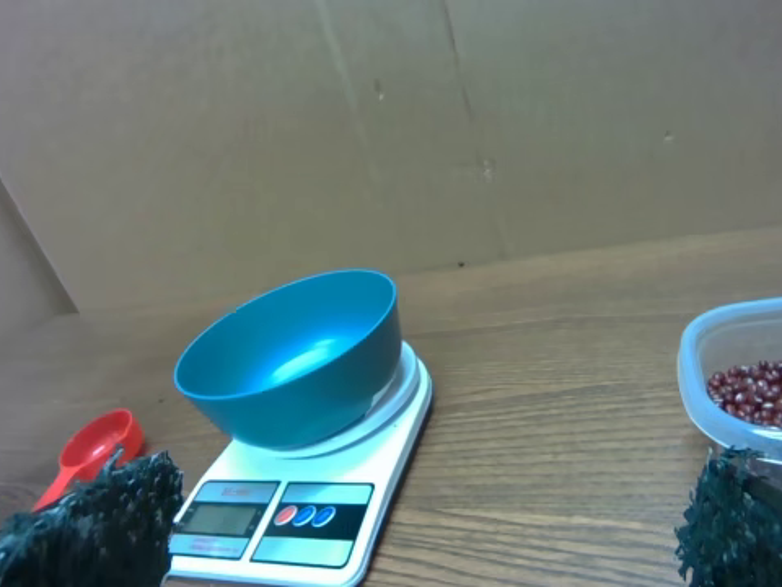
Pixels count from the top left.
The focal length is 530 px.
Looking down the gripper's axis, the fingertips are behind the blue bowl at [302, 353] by 32.8 cm.
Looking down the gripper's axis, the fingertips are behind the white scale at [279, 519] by 17.1 cm.
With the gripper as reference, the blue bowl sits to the left.
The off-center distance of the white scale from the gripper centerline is 10.3 cm left.
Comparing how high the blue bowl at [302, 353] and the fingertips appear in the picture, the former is higher.
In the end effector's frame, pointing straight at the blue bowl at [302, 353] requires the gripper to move down.
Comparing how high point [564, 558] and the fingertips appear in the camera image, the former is lower.
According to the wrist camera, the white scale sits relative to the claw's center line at 19.9 cm down.
